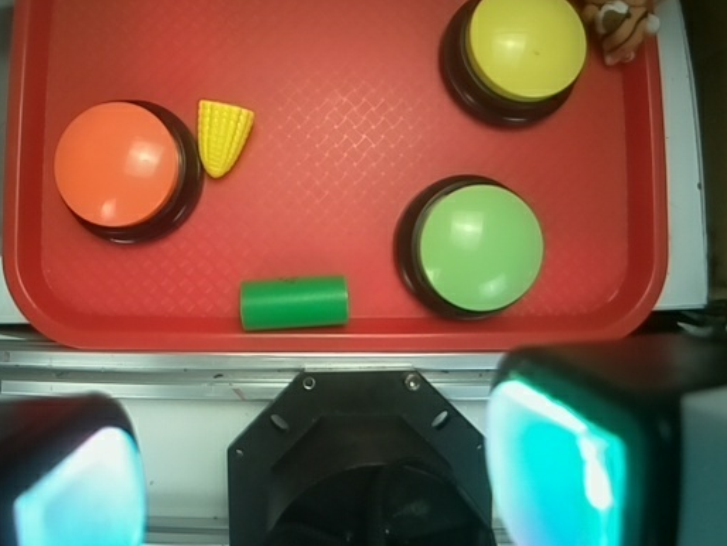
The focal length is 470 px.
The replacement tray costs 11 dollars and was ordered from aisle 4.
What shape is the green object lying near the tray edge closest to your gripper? A cylinder.
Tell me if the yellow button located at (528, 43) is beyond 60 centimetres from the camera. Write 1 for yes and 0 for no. 0
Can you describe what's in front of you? I see a red tray holding an orange, a yellow and a green push button, each on a black base. A green cylinder and a small yellow toy that looks like corn are also on the tray, and part of an orange-brown figure shows at the top right corner.
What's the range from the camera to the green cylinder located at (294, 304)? It's about 27 centimetres away.
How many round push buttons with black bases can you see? Three buttons.
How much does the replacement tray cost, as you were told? The replacement tray costs 11 dollars.
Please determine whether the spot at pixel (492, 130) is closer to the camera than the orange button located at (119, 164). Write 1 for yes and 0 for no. 0
